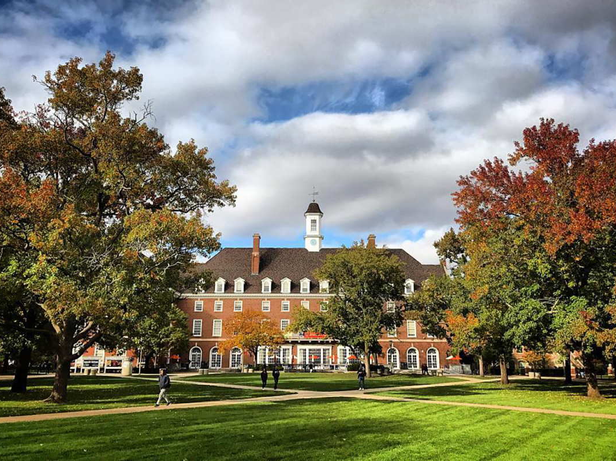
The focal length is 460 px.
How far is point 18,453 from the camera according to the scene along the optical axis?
9807 mm

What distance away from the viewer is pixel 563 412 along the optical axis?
59.2 feet

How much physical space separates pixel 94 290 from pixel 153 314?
14.1 feet

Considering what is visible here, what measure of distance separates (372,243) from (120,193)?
4816cm

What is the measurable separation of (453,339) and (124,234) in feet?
86.0

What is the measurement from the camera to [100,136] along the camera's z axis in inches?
853

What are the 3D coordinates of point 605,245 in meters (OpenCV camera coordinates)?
(15.55, 0.77, 24.06)

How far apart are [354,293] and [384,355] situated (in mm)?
24577

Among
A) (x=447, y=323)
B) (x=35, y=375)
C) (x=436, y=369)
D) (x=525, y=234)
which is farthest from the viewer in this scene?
(x=436, y=369)

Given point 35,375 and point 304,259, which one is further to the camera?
point 304,259

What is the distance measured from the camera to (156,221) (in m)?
20.1

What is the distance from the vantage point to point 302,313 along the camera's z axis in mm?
44537

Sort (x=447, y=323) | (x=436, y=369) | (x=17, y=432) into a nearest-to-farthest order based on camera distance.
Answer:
(x=17, y=432), (x=447, y=323), (x=436, y=369)

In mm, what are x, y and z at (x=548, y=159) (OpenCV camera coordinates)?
(13505, -3995, 25890)

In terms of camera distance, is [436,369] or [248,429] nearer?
[248,429]

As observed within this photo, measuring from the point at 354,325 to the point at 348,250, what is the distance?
771 centimetres

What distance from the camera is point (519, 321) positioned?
25.4 metres

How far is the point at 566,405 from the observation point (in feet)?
67.2

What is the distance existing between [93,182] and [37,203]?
5169 mm

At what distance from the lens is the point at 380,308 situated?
44.8 metres

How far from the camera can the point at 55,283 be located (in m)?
17.9

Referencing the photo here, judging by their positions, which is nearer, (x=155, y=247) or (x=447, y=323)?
(x=155, y=247)

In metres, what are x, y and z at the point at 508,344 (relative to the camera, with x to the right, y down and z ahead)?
(13.39, 7.66, 30.87)
